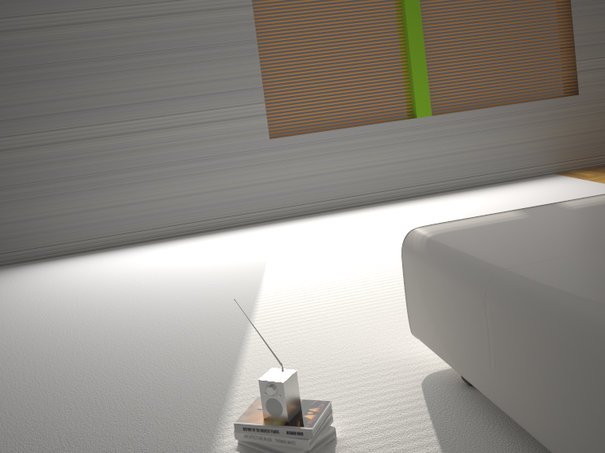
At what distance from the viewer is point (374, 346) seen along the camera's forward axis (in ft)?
10.1

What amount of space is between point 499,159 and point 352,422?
4246 mm

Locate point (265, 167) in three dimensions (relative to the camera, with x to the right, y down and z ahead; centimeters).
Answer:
(-30, -48, 577)

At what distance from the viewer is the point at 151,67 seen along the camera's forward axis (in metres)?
5.42

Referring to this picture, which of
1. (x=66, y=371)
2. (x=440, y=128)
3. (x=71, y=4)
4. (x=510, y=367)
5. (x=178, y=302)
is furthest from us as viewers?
(x=440, y=128)

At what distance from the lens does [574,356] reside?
5.71 feet

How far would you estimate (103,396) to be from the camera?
2.91 meters

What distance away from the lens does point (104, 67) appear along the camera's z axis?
534 centimetres

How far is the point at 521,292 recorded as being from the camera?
6.54 ft

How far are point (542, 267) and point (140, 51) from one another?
406 cm

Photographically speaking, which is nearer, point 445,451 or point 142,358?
point 445,451

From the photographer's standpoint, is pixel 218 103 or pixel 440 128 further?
pixel 440 128

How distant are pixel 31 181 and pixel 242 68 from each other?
1.82 m

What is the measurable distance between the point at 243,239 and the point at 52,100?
1779 millimetres

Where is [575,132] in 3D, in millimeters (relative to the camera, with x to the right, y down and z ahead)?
(2410, -835, 6360)

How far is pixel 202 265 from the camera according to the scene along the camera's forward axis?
4734 mm

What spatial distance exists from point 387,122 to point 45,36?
9.12 feet

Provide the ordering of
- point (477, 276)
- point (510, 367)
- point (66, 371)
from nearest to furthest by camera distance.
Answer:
point (510, 367) → point (477, 276) → point (66, 371)

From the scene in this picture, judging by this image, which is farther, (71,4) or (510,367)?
(71,4)

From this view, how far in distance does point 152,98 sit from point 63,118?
68 centimetres

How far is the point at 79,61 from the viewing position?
17.4 feet

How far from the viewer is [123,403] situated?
9.25ft

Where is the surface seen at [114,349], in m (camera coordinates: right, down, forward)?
(-0.87, 0.57, 3.41)
